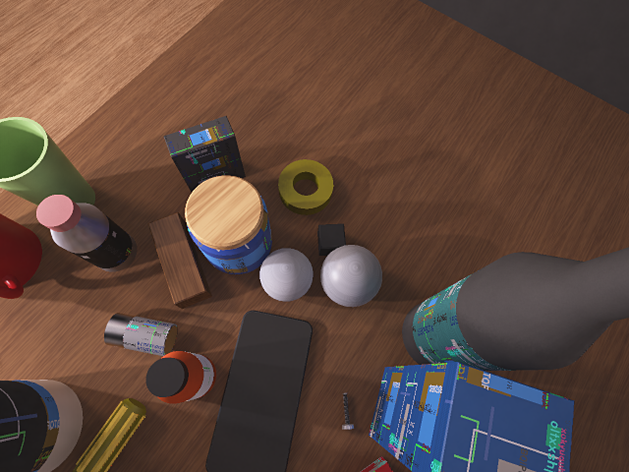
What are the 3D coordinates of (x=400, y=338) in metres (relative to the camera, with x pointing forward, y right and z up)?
(0.418, 0.095, -0.113)

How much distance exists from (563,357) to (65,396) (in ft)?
1.372

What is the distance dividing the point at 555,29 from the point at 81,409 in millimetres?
729

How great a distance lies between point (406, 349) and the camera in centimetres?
41.4

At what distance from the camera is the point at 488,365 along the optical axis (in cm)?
27.4

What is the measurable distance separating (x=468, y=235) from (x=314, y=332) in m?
0.221

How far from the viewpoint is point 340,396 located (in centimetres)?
39.5

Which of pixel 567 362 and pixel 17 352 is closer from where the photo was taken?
pixel 567 362

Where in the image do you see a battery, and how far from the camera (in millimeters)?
(141, 334), 375 millimeters

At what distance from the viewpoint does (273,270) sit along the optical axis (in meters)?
0.382

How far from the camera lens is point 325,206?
465 mm

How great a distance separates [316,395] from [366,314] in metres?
0.101

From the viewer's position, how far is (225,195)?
1.174 feet

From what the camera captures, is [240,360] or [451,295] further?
[240,360]

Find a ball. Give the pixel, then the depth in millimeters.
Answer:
[351,275], 373 millimeters

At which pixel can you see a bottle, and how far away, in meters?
(181, 377), 0.304 meters

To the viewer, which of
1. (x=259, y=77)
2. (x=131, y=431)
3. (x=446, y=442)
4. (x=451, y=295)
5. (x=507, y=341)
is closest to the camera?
(x=446, y=442)

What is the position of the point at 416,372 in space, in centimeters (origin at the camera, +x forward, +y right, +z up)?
(29.6, 7.9, -10.6)

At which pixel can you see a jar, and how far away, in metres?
[229, 224], 0.348 metres

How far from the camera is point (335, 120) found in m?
0.512

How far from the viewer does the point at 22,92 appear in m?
1.355
